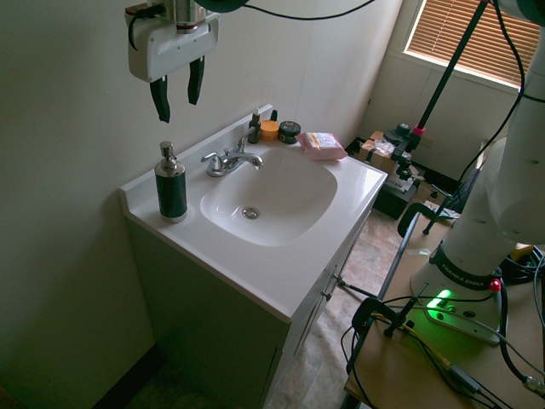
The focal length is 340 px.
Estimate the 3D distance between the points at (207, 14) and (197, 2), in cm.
13.9
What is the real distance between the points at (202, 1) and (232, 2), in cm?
3.6
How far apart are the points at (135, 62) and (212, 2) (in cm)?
16.6
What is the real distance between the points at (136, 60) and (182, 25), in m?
0.094
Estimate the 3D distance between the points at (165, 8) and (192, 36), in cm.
8.4
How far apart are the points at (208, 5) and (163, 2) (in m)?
0.119
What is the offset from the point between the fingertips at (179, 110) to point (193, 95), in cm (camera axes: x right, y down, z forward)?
2.5, -3.3, 1.4
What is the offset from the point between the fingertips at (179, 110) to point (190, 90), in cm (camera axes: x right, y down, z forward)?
1.9, -4.2, 1.0
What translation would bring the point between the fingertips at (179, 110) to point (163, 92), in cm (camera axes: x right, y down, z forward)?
-0.4, -0.8, -8.1
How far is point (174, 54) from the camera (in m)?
0.545
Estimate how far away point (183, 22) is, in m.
0.508
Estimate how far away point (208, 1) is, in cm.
40.3
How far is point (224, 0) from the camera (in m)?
0.400
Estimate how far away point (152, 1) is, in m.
0.492
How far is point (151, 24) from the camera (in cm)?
49.0
